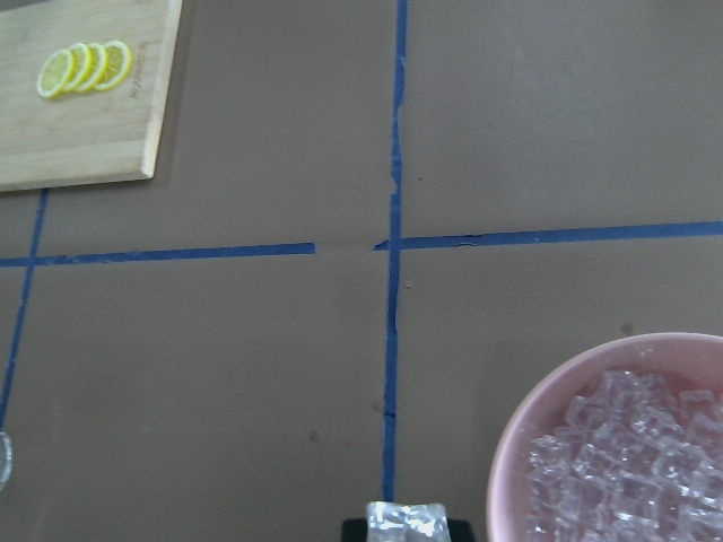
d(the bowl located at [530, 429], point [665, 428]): 3.2 inches
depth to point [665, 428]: 12.4 inches
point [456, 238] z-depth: 16.9 inches
